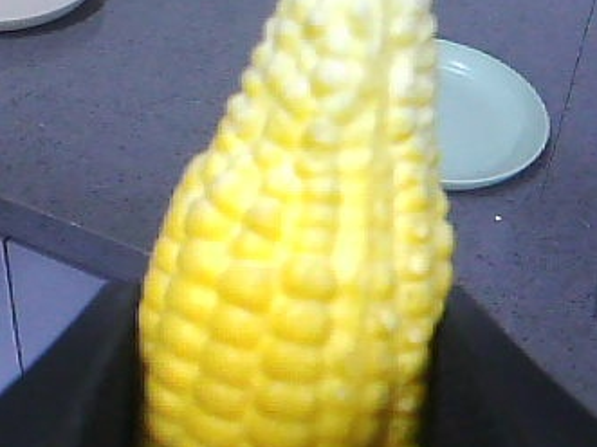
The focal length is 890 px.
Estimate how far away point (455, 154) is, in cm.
75.7
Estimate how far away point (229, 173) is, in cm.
9.8
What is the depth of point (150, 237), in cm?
66.3
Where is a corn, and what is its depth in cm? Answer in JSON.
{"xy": [296, 285], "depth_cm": 9.1}
